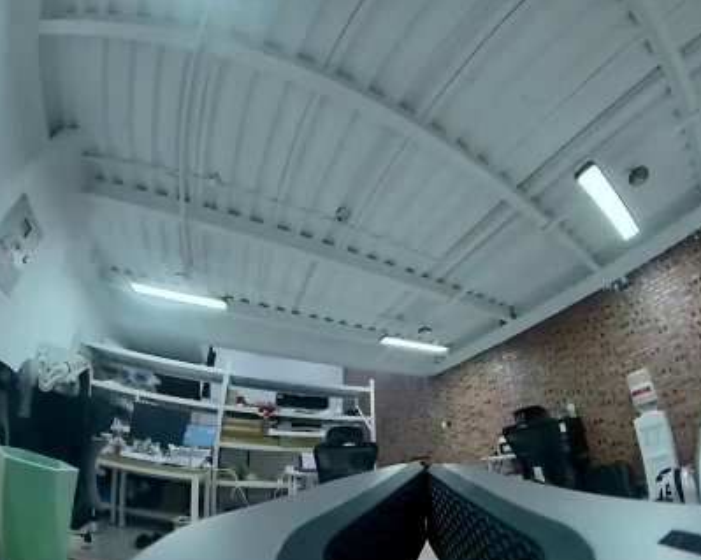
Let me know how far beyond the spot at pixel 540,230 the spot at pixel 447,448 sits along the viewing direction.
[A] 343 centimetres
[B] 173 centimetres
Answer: [B]
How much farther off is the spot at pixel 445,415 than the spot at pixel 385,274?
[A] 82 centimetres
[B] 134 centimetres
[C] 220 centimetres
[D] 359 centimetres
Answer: [B]
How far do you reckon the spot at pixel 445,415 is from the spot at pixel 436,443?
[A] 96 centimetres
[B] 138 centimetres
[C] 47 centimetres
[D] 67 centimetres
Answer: [D]
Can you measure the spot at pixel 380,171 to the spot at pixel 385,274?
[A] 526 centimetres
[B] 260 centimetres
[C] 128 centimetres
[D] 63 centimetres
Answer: [C]
